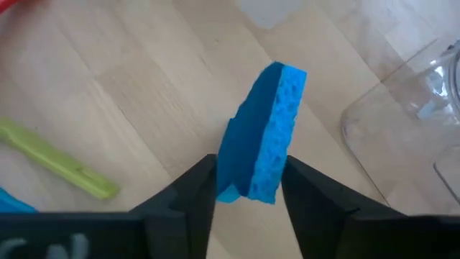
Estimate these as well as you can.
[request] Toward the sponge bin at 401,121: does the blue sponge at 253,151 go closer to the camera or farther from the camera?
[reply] Farther.
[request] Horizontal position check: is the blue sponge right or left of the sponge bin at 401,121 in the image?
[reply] Left.
